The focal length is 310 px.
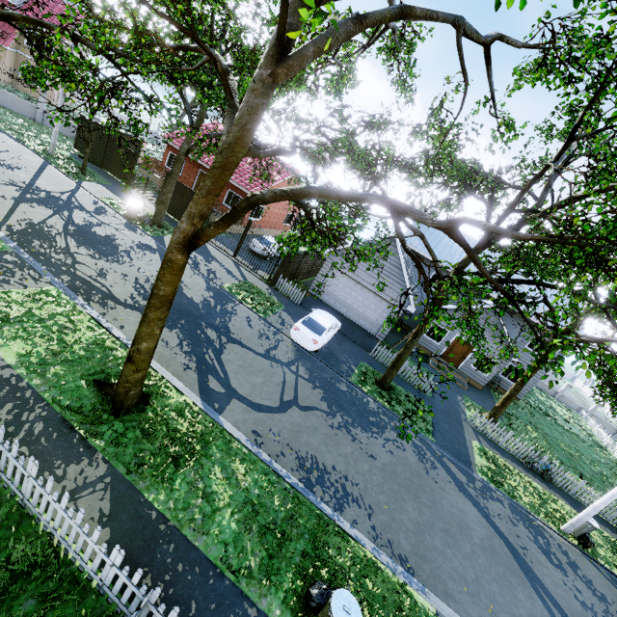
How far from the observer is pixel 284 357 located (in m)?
14.0

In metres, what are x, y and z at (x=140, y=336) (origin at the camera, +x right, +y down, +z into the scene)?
(-3.80, 0.64, 6.96)

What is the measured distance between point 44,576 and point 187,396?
15.6 feet

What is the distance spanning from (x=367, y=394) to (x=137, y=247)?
13.8 metres

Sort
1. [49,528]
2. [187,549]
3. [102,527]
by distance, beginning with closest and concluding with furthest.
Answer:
[49,528]
[102,527]
[187,549]

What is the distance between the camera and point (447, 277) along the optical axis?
510 inches

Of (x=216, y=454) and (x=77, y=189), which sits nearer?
(x=216, y=454)

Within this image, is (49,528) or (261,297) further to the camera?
(261,297)

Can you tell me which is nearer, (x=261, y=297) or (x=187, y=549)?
(x=187, y=549)

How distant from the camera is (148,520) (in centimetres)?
606

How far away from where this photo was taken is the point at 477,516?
11289mm

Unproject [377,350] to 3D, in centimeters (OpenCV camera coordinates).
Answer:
(414, 252, 1855)

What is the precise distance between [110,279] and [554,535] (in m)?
21.0

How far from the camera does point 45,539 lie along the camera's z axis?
16.7 feet

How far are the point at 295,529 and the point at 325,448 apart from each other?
10.1ft

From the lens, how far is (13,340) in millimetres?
7875

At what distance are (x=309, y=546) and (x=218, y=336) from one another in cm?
793

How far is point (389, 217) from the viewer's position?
1179 centimetres

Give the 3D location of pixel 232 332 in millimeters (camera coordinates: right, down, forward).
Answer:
(-3323, 1037, 13547)

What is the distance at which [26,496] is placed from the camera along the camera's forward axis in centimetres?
522

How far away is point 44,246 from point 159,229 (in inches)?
291

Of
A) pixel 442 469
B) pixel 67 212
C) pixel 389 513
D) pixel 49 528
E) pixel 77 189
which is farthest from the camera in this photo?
pixel 77 189

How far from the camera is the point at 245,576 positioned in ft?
19.9
